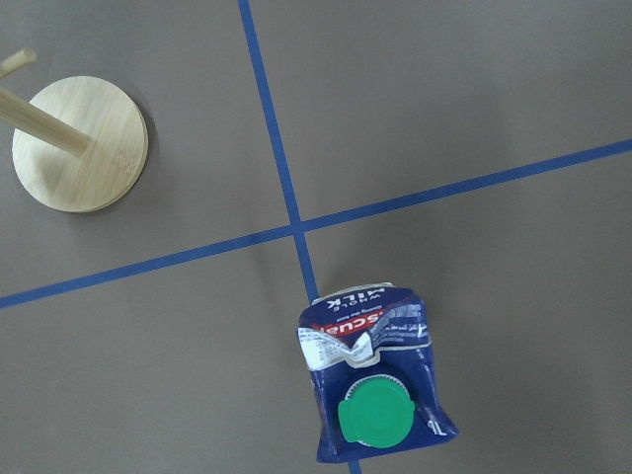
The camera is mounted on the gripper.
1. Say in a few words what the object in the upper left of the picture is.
A round wooden base with a post
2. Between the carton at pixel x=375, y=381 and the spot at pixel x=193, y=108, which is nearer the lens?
the carton at pixel x=375, y=381
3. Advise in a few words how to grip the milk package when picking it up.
Gently, by its sides, keeping it upright
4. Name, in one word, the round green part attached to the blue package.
Cap
